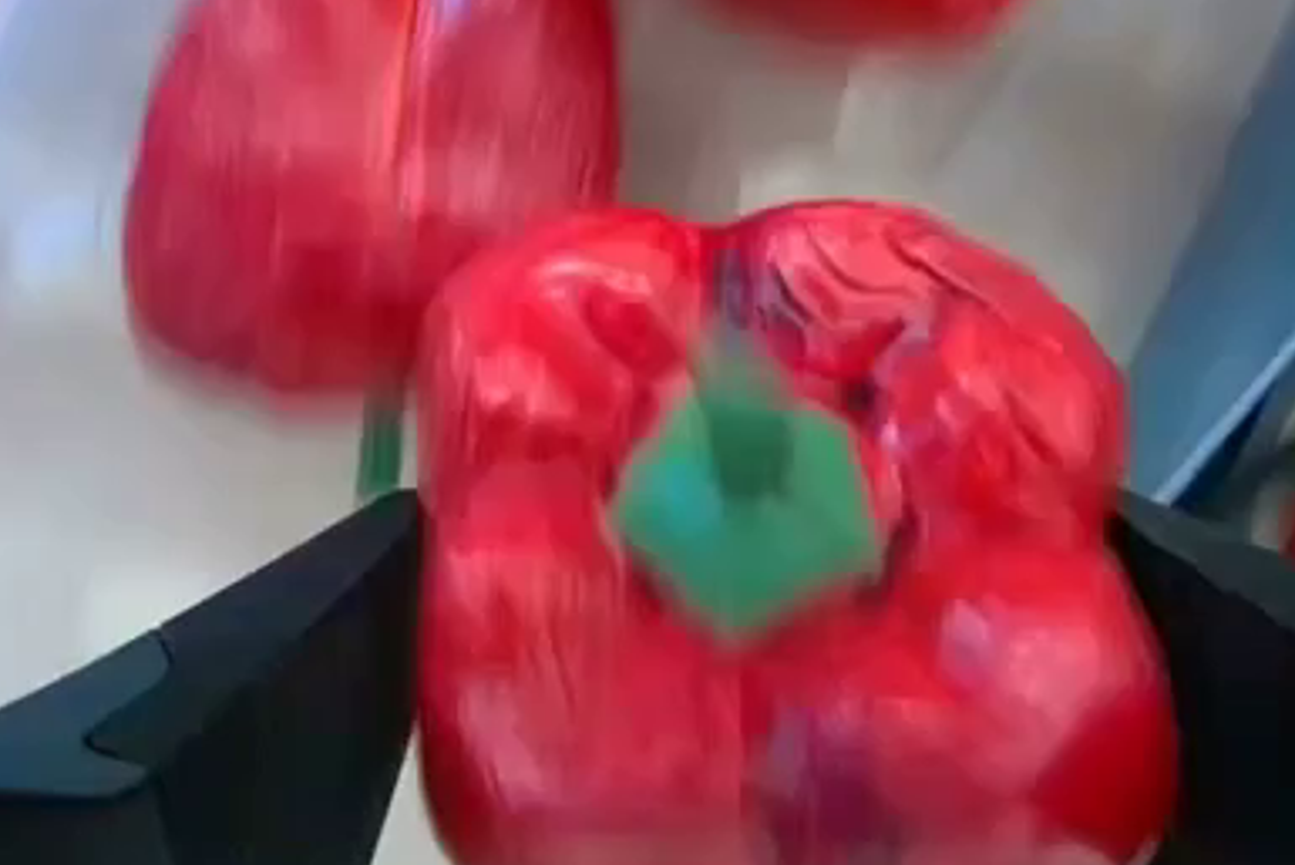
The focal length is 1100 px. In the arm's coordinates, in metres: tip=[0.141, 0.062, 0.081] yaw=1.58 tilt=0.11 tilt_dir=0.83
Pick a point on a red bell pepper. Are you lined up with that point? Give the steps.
Red bell pepper: at (785, 573)
Spot straight below the gripper: (782, 556)
Gap right in the image ≈ -0.003 m
Gap up in the image ≈ 0.012 m
Image right, in the arm's axes = (cos(yaw), sin(yaw)) = (cos(1.58), sin(1.58)) = (-0.009, 1.000)
Image up, in the arm's axes = (-sin(yaw), cos(yaw)) = (-1.000, -0.009)
Move = gap right * image right + gap up * image up = -0.003 * (-0.009, 1.000) + 0.012 * (-1.000, -0.009) = (-0.012, -0.003) m
Goal = tip + move = (0.141, 0.062) + (-0.012, -0.003) = (0.129, 0.059) m
Length of the move = sqrt((-0.012)^2 + (-0.003)^2) = 0.012 m
Lined up (within 0.02 m)? 0.012 < 0.02, so yes
